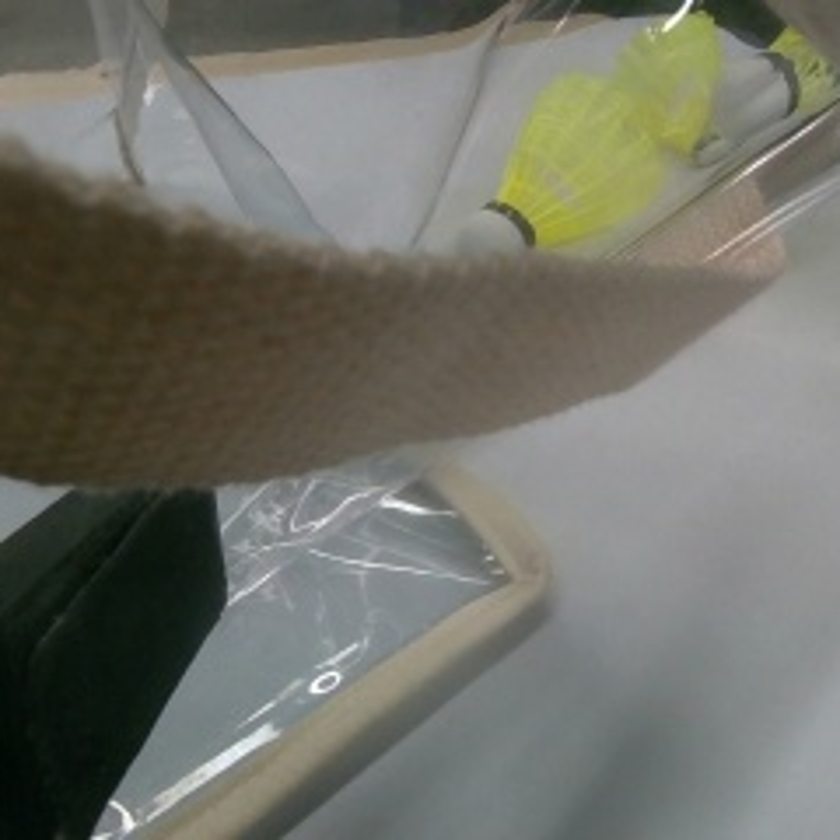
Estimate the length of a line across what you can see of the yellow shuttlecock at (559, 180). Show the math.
Actual size ≈ 5.0 cm
Edge pixels: (513, 154), (625, 219)
Size in the image = √((625 − 513)² + (219 − 154)²) = 129 px
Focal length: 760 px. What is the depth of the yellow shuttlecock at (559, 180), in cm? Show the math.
Depth = focal length × actual size / size in the image = 760 × 5.0 / 129 = 29.5 cm
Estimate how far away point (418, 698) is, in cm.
15.6
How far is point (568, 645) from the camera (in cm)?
17.5
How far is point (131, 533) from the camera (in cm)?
7.0
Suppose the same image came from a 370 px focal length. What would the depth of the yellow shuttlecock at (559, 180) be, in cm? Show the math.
Depth = focal length × actual size / size in the image = 370 × 5.0 / 129 = 14.3 cm
